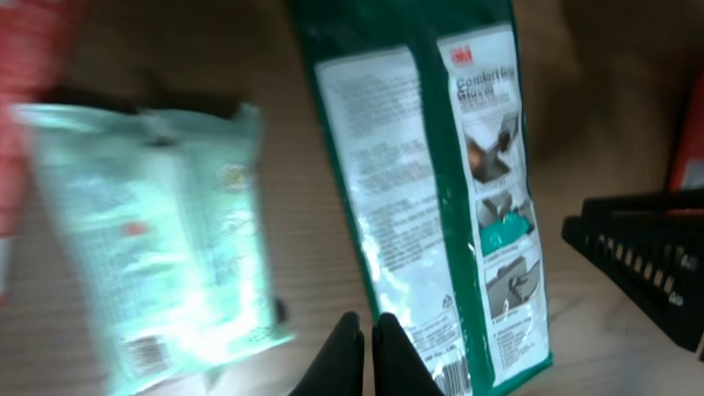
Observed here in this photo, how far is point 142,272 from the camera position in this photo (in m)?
0.16

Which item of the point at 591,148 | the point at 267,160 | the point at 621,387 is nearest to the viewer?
the point at 267,160

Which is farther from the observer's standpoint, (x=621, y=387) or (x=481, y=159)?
(x=621, y=387)

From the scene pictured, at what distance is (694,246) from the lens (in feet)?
0.52

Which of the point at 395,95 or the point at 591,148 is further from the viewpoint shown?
the point at 591,148

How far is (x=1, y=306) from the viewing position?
0.526 ft

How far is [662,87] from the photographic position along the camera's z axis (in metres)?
0.31

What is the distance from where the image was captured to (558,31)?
25.5 cm

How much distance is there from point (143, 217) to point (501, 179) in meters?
0.20

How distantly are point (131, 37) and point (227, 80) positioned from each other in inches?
1.60

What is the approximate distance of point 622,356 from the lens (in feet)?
1.18

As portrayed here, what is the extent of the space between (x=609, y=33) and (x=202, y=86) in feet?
0.94

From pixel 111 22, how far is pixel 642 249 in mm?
264

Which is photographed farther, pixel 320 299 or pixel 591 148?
pixel 591 148

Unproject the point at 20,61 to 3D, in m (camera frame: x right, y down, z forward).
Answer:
(-0.119, -0.049, 0.141)

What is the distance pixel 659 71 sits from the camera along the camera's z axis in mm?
308

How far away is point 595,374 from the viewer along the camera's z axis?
0.35m

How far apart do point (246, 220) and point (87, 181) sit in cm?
5.9

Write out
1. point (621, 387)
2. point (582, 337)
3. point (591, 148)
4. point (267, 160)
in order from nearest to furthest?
1. point (267, 160)
2. point (591, 148)
3. point (582, 337)
4. point (621, 387)

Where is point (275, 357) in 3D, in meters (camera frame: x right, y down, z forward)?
(-0.042, 0.089, 0.214)

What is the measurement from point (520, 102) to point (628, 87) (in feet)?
0.41

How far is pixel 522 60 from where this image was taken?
0.25 meters

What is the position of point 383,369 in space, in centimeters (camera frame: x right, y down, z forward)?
(0.6, 3.0, 6.6)
